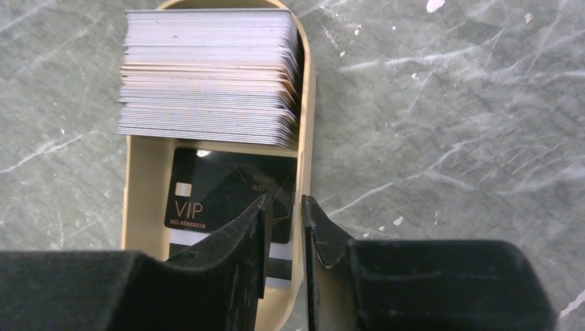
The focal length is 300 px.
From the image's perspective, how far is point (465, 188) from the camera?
17.8cm

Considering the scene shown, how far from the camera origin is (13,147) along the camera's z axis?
0.769ft

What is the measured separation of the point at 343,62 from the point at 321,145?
5.5 centimetres

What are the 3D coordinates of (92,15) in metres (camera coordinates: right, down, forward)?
(-0.153, -0.111, 0.221)

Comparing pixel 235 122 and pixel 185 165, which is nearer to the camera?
pixel 235 122

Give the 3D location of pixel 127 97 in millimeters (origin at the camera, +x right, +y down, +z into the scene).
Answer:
(-86, -34, 150)

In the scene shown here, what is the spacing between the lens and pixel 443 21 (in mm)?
180

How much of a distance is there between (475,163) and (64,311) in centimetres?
19.7

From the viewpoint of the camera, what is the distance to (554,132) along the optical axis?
170 mm

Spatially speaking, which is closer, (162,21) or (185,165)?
(162,21)

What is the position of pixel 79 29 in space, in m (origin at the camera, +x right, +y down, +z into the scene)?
(-0.165, -0.101, 0.223)

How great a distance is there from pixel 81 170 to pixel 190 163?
94mm

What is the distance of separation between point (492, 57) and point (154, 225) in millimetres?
231

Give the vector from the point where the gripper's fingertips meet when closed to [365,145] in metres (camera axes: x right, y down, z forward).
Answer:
(0.048, -0.030, 0.039)

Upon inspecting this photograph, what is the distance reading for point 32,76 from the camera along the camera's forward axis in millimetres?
231

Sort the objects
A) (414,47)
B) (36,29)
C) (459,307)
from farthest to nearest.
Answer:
(36,29) > (414,47) > (459,307)

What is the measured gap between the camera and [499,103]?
17.5 centimetres

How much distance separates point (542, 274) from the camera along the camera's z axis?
171mm

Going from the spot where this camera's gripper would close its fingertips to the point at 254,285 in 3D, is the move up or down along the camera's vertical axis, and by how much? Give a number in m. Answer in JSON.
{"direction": "down", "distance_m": 0.023}

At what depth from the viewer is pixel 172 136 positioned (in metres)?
0.14

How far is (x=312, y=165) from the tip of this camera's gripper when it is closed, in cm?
5.1

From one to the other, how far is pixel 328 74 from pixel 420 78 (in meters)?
0.06

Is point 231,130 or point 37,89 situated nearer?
point 231,130

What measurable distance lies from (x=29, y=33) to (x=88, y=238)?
16.6 centimetres

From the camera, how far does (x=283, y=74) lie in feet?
0.45

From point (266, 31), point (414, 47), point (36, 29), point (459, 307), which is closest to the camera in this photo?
point (459, 307)

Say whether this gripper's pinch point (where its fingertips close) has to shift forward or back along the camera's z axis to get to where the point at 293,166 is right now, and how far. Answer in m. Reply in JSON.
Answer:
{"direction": "forward", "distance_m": 0.040}
